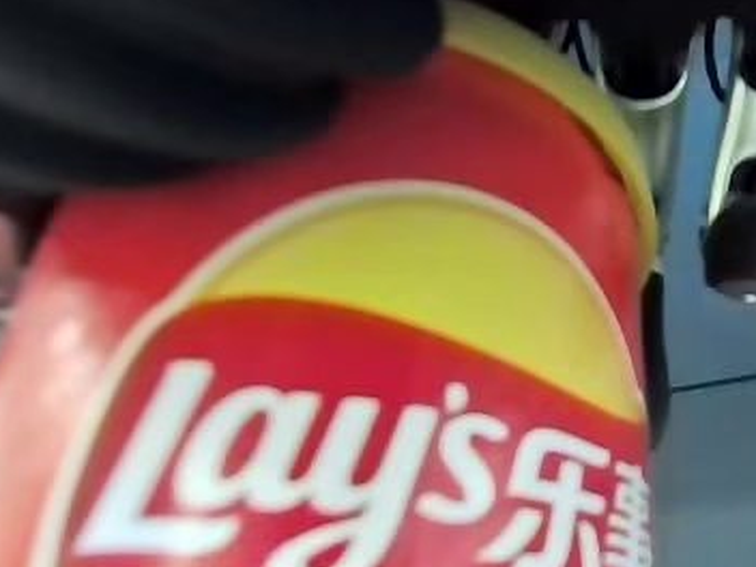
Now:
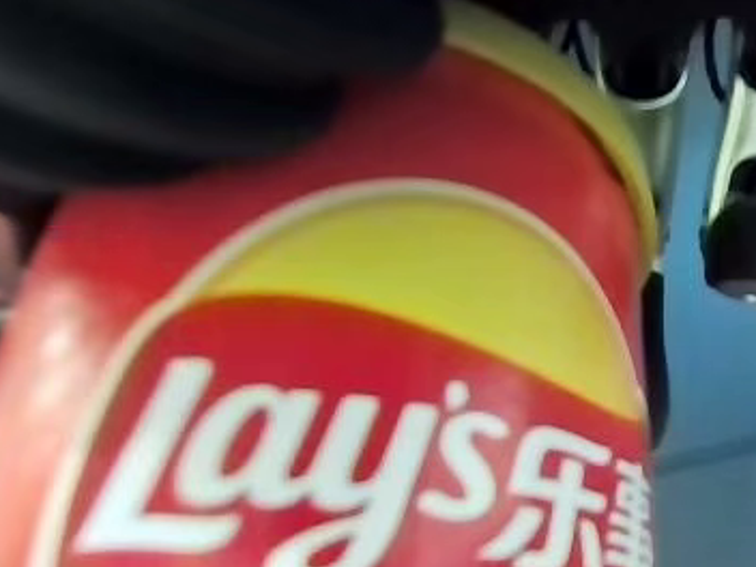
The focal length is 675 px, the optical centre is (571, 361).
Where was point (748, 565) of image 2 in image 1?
[731, 491]
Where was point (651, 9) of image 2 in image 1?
on the gripper
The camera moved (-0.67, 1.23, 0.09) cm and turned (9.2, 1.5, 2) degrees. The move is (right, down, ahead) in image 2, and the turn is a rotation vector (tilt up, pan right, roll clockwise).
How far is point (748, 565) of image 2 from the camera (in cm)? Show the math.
In image 1: (731, 491)
Lens distortion: small
Corrected for the turn = (731, 491) rotated by (-9.2, -1.5, -2) degrees = (726, 601)
Shift in y = 601 - 565 = 36 px
Pixels from centre = 601 - 361 = 240 px
Depth = (focal length × move down - pixels from centre × move ahead) / shift = (675 × 1.23 - 240 × 0.09) / 36 = (830.25 - 21.6) / 36 = 808.65 / 36 = 22.5 cm
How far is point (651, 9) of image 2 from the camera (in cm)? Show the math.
In image 1: it moves with the camera, so can't triangulate
Estimated depth ≈ 8.2 cm
